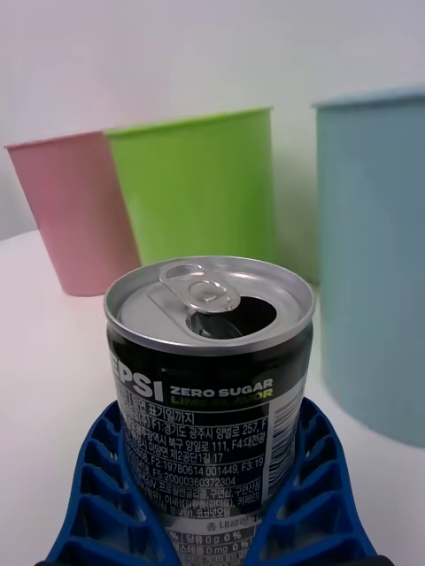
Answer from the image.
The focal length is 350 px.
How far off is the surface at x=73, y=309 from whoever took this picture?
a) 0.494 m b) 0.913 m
a
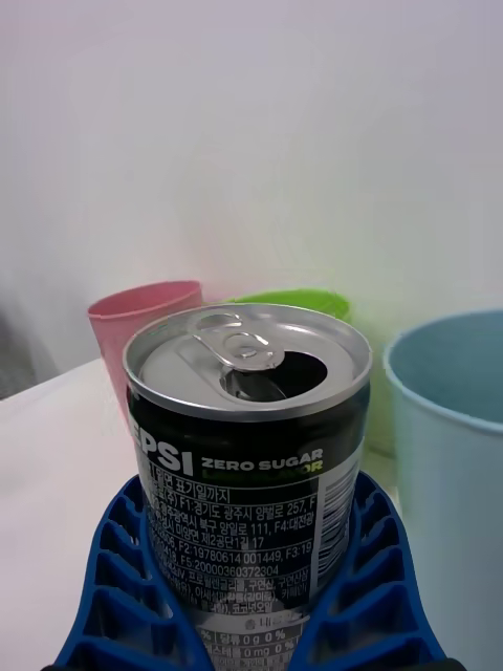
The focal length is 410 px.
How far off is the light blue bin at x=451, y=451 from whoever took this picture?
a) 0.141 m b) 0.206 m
b
